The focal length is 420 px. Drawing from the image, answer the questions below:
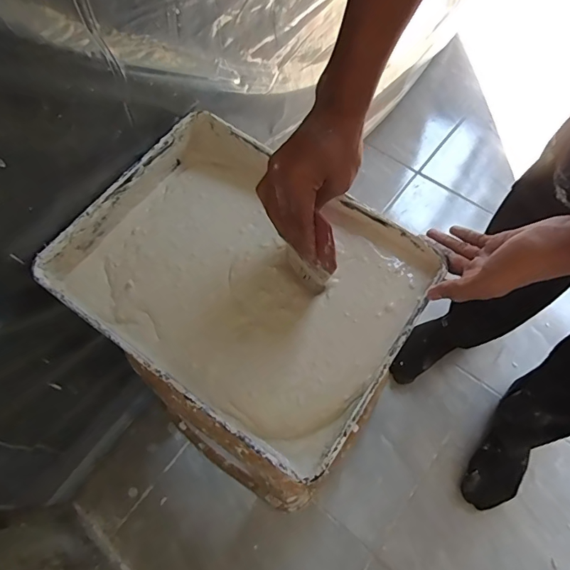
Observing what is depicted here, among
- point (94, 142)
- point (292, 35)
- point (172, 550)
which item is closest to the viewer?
point (94, 142)

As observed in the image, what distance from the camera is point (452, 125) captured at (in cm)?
118.2

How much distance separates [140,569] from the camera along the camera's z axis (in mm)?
762

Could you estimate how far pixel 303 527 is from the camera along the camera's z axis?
0.783 metres

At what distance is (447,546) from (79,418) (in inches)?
26.55

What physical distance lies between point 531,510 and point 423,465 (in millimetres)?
198

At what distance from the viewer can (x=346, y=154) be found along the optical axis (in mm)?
378

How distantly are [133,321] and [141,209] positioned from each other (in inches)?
5.69

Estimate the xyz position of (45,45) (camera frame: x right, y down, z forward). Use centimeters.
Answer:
(-18.0, -17.9, 31.8)

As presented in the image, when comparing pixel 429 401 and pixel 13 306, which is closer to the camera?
pixel 13 306

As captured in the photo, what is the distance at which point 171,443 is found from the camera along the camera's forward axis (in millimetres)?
857

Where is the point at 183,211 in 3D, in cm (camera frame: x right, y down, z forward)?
(-12.2, -8.9, 51.3)

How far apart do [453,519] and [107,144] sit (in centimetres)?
83.0

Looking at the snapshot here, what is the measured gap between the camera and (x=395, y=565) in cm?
75.5

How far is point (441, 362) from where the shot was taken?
90.7 cm

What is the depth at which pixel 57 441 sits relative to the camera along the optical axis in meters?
0.654

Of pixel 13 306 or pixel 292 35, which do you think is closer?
pixel 13 306

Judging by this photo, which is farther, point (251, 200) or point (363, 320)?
point (251, 200)

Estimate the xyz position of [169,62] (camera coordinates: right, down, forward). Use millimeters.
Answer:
(-123, -236, 451)

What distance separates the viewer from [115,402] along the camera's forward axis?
2.437 feet

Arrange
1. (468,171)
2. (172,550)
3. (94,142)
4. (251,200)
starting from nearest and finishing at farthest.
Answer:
1. (94,142)
2. (251,200)
3. (172,550)
4. (468,171)

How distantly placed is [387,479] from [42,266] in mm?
703

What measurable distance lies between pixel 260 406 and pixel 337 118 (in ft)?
0.885
